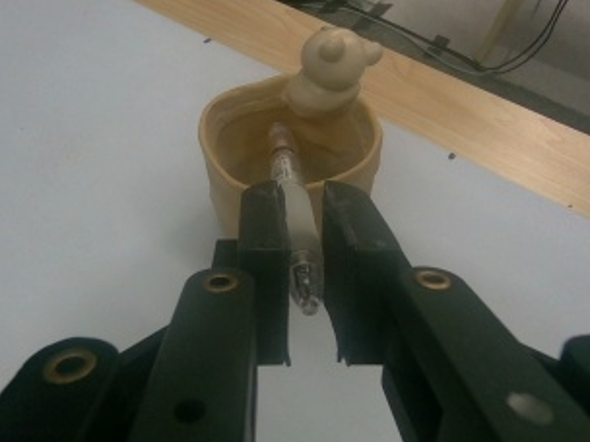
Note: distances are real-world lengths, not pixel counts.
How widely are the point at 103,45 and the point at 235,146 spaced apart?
0.19 metres

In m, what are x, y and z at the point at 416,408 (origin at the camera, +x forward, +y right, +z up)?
(0.069, 0.019, -0.030)

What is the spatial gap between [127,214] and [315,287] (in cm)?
17.9

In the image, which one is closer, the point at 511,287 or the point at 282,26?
the point at 511,287

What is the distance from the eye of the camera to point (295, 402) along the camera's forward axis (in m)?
0.19

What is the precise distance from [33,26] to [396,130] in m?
0.29

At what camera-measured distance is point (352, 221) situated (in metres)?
0.09

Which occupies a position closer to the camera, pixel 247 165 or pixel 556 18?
pixel 247 165

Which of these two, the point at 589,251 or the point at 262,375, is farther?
the point at 589,251

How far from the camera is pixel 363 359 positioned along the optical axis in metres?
0.09

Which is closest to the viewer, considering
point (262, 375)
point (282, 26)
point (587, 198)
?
point (262, 375)

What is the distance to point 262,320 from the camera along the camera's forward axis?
82 millimetres

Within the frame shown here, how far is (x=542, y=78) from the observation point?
4.783ft

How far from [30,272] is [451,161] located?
25.9 cm

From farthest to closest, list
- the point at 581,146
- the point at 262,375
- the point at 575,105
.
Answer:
the point at 575,105 > the point at 581,146 > the point at 262,375

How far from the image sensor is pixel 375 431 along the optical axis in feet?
0.63

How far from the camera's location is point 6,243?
8.79 inches

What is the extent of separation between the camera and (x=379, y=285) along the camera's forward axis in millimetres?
80

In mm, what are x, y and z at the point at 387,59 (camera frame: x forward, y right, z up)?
(365, 78, 139)

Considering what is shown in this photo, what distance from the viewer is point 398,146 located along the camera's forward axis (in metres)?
0.28

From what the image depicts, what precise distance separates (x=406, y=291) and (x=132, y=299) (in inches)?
6.94

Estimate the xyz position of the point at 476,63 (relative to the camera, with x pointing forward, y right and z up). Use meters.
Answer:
(1.502, 0.631, 0.552)

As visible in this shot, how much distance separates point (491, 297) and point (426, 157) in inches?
3.88
